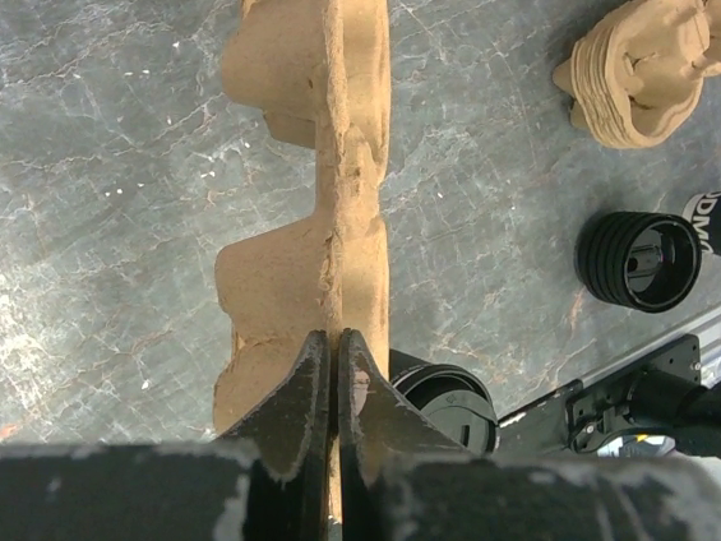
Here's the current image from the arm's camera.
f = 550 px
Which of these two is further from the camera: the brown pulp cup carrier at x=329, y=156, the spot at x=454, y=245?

The spot at x=454, y=245.

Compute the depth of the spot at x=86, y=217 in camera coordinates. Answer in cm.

Approximately 34.1 cm.

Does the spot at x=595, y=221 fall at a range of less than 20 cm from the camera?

No.

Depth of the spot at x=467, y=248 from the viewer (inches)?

Approximately 18.9 in.

